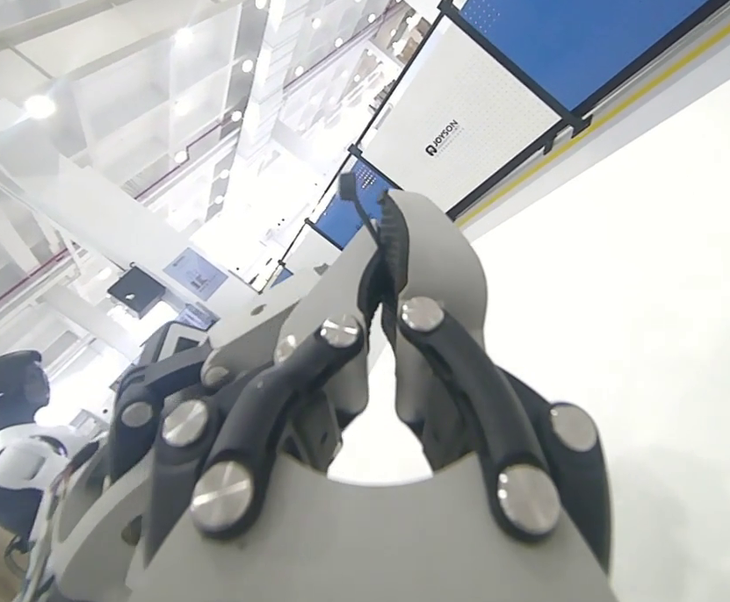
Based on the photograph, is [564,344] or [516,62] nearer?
[564,344]

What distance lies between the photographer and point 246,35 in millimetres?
6939

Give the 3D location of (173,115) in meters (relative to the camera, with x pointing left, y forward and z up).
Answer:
(3.691, 7.374, 3.675)

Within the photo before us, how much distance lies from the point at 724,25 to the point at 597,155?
69.9 centimetres

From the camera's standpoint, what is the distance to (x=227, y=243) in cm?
782.8

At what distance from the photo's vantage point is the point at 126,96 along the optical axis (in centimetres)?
643.1

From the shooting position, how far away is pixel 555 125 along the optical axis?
211.1 centimetres

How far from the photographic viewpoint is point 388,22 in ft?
24.393

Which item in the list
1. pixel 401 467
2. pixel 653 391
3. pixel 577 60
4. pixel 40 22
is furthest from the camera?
pixel 40 22

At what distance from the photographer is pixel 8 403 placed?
1.565 m

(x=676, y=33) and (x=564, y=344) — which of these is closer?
(x=564, y=344)

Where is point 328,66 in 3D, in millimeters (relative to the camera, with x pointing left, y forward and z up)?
(693, 7522, 4932)

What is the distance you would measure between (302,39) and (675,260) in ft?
29.560

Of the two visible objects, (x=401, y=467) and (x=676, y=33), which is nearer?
(x=401, y=467)

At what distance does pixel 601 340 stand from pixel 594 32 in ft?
7.263

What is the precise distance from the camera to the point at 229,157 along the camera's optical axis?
332.54 inches

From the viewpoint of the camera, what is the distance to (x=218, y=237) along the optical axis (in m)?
7.798

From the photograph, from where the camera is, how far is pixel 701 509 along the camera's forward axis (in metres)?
0.177

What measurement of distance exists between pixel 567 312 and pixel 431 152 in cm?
259.6

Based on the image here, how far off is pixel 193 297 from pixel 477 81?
4.752 metres

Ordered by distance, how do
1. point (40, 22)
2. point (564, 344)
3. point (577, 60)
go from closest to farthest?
point (564, 344) < point (577, 60) < point (40, 22)

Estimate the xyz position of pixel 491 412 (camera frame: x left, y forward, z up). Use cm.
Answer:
(-2.6, 8.1, -2.1)

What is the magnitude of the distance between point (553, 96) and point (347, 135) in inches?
254.50
